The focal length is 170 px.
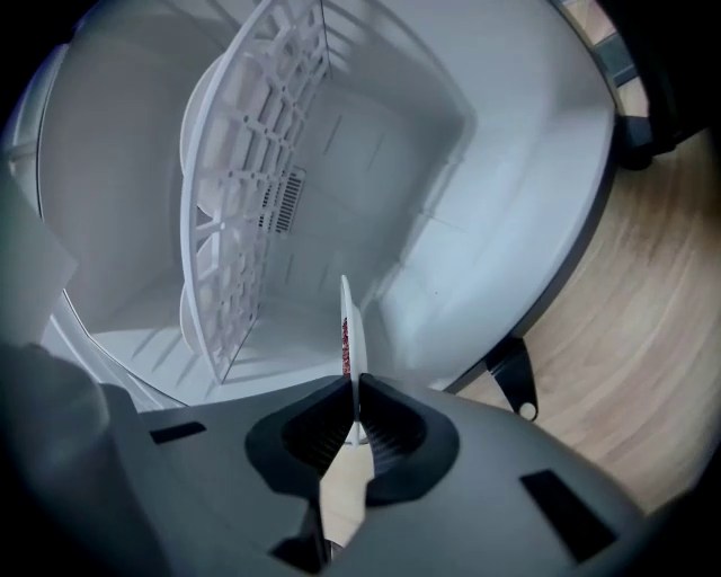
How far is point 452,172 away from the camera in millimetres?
141

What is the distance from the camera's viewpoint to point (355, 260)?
0.878ft

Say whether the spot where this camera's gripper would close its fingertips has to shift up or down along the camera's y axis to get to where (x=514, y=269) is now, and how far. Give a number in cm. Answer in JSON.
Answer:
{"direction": "up", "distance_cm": 6.5}

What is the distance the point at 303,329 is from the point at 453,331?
25.0cm

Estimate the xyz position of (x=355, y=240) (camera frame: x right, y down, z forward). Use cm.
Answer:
(-0.7, -7.8, 25.1)

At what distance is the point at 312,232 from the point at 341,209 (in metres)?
0.056

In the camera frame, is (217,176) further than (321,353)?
No

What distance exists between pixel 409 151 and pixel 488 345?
0.781ft

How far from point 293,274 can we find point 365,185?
7.04 inches

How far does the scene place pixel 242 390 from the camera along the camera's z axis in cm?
16.5

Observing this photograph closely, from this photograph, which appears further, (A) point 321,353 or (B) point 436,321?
(A) point 321,353

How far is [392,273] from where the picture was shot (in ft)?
0.682

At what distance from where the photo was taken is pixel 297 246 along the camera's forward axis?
250 mm

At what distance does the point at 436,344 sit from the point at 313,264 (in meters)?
0.219

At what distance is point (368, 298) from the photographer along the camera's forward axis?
10.31 inches

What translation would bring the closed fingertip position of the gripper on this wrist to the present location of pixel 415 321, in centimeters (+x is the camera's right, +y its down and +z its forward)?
(5.5, -2.7, 3.5)

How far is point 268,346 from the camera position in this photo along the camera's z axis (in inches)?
9.07

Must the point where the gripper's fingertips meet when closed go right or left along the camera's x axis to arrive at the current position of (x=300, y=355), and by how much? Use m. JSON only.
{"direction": "left", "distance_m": 0.085}

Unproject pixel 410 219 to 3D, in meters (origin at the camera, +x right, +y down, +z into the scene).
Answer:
(0.064, -0.092, 0.200)

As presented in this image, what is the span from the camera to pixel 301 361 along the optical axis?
0.785 feet

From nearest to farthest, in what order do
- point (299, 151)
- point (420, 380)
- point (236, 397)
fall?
1. point (420, 380)
2. point (236, 397)
3. point (299, 151)

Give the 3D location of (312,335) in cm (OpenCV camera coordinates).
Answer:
(-8.3, 7.6, 28.8)

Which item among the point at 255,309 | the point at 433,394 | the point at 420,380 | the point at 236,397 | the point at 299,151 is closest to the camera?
the point at 433,394

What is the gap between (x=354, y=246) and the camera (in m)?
0.255

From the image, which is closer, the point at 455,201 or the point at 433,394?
the point at 433,394

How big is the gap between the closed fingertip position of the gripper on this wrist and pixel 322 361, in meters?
0.168

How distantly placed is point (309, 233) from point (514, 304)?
25.0 cm
